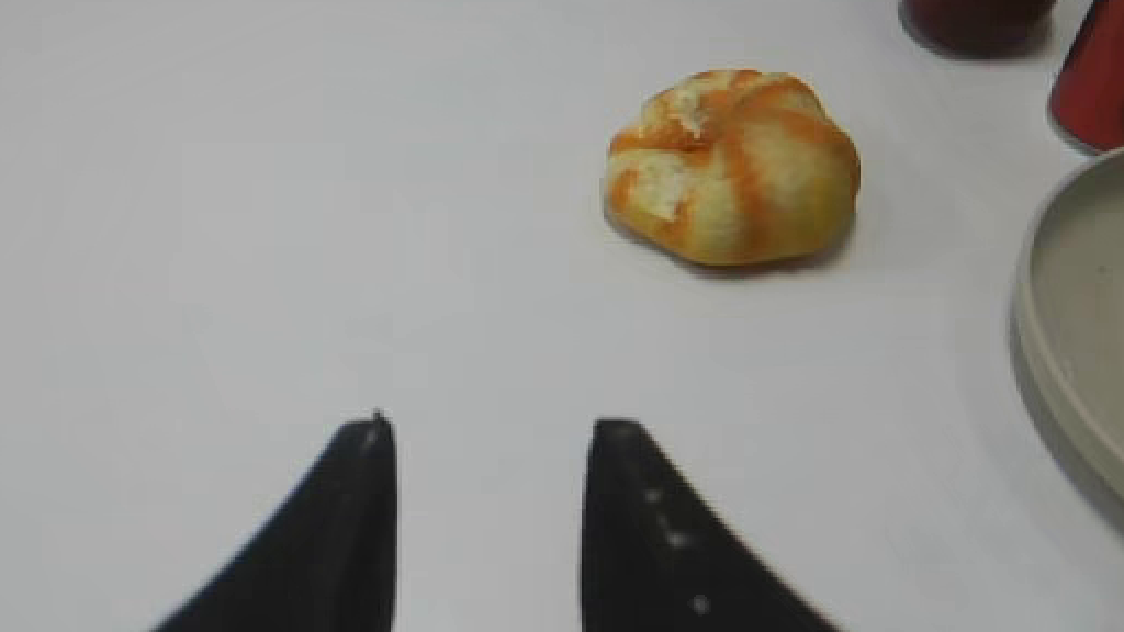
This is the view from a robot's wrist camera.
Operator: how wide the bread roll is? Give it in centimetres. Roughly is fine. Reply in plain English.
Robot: It's about 9 centimetres across.
